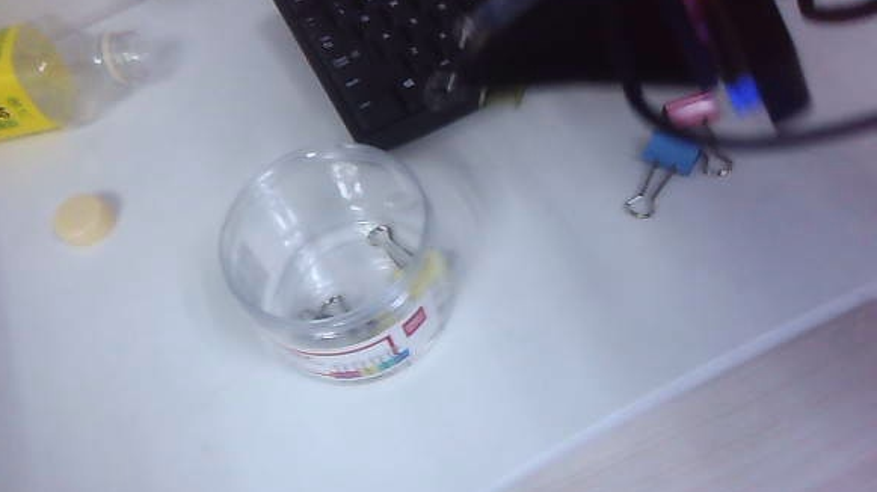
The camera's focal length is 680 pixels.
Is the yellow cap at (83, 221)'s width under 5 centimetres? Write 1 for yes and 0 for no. 1
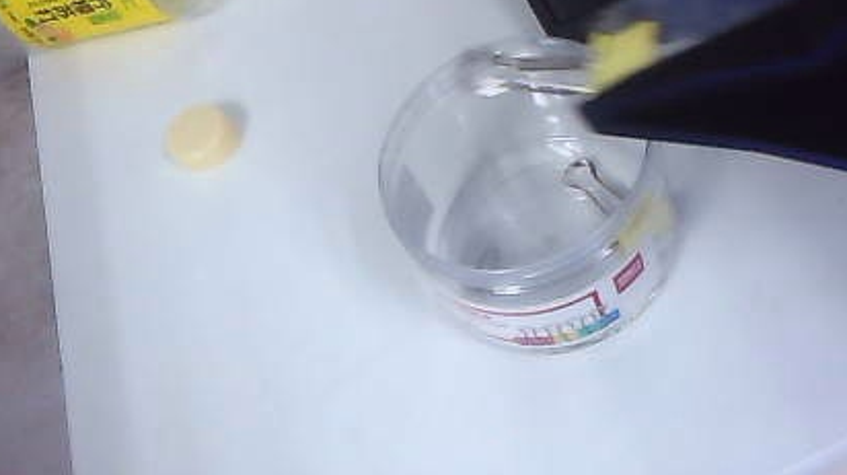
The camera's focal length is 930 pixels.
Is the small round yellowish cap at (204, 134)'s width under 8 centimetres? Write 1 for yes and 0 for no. 1
